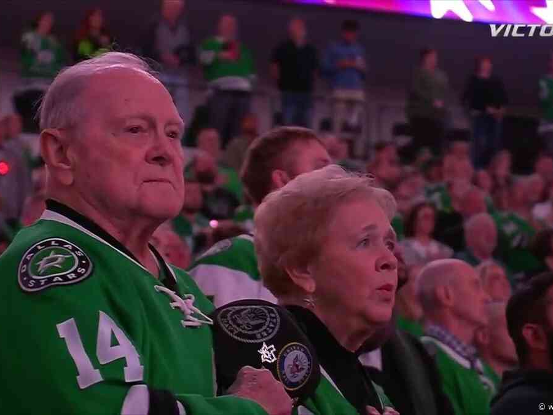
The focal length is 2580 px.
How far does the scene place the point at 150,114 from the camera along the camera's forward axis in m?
5.13

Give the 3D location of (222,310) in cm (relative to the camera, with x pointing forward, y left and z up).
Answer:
(542, 11, -22)

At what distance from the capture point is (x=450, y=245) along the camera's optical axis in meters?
20.0

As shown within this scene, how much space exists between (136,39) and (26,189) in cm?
730

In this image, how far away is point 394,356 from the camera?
28.8ft

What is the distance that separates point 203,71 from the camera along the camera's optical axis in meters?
24.0

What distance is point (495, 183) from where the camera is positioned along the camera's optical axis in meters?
25.3

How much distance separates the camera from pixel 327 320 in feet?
20.9

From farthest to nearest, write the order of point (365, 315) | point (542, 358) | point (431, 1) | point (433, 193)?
1. point (433, 193)
2. point (431, 1)
3. point (542, 358)
4. point (365, 315)

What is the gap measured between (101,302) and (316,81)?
72.0 ft

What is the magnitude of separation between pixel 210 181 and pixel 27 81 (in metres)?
3.10

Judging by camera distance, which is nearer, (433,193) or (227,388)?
(227,388)

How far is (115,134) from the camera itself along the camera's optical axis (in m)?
5.05

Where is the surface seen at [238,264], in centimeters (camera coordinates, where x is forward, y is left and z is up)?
(851, 12, -19)

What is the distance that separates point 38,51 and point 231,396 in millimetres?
16495

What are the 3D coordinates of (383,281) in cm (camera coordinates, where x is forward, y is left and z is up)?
(630, -26, -18)

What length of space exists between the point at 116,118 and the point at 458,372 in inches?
198

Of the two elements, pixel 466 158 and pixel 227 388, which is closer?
pixel 227 388

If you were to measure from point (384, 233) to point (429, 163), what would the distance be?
18.7 metres

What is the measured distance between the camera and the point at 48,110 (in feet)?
17.2

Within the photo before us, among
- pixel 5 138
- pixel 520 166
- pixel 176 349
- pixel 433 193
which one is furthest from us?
pixel 520 166

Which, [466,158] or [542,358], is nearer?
[542,358]

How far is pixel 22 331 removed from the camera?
4.61 meters
